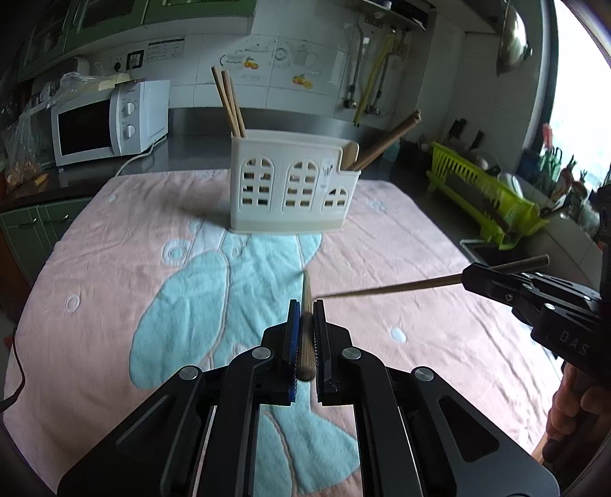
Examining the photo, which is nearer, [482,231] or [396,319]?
[396,319]

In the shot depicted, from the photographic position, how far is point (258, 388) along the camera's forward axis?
68mm

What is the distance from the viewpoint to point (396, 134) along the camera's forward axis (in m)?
0.282

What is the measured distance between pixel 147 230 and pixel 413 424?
38.9 centimetres

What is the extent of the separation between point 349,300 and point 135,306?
0.842 feet

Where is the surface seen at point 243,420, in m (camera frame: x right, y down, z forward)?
(-0.018, 0.047, 0.050)

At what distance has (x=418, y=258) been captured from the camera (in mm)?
386

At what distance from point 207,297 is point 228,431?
22.1 centimetres

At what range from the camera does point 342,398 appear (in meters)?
0.067

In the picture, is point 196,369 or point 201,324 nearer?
point 196,369

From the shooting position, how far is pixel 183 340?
0.196 metres

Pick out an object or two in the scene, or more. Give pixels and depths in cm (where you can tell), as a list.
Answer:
- white microwave (107, 122)
- cream utensil holder (292, 191): 32.6 cm
- chopstick (306, 337)
- green dish rack (485, 195): 56.0 cm

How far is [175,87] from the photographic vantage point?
73.0 centimetres

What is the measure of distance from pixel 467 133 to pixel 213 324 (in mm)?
1252

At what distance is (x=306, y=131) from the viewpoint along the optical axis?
1.028 meters

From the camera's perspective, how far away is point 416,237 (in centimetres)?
44.1

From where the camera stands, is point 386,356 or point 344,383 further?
point 386,356

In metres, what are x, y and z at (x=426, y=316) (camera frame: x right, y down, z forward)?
(0.161, 0.094, 0.282)
